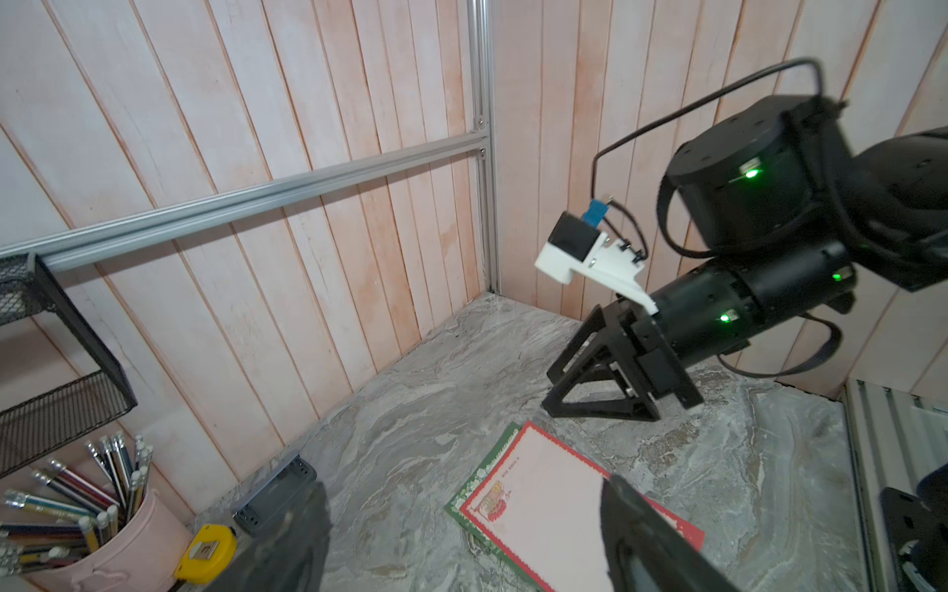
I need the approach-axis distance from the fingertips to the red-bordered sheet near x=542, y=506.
Approx. 215 millimetres.
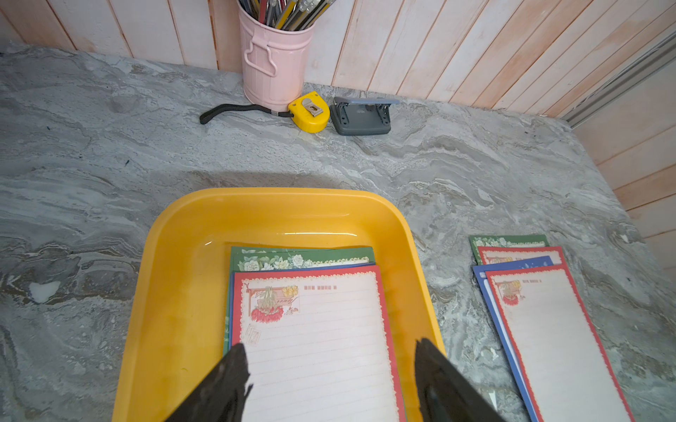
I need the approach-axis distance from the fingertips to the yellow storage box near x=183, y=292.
Approx. 110 millimetres.
